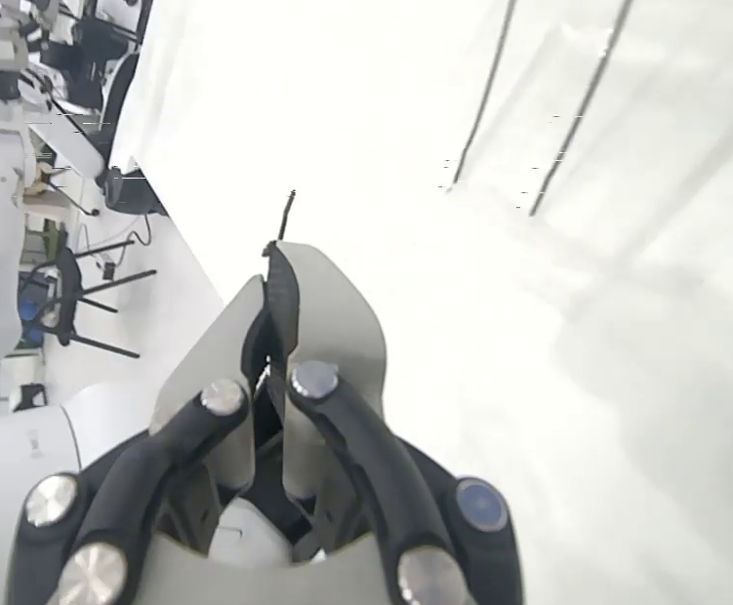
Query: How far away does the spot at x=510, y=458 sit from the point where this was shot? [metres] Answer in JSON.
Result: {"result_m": 0.231}
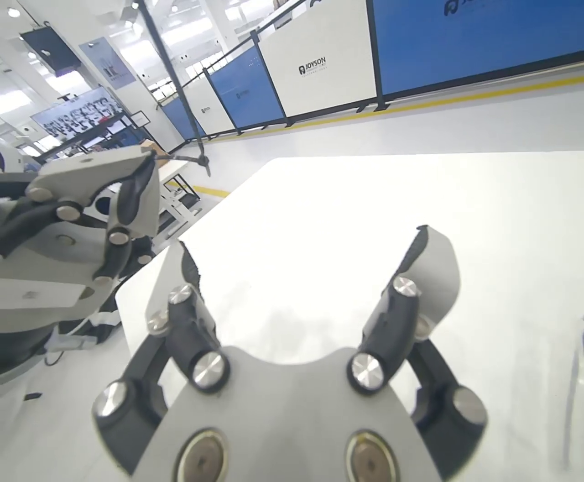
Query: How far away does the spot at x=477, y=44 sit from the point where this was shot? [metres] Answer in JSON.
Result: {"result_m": 1.517}
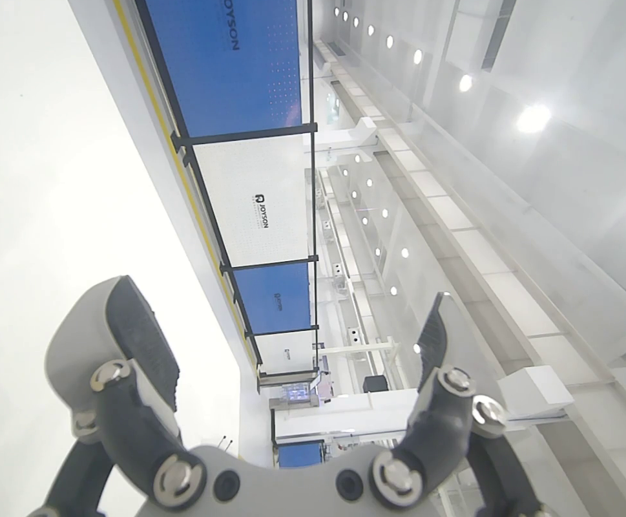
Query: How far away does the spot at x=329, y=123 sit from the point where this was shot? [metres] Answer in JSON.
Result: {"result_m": 6.765}
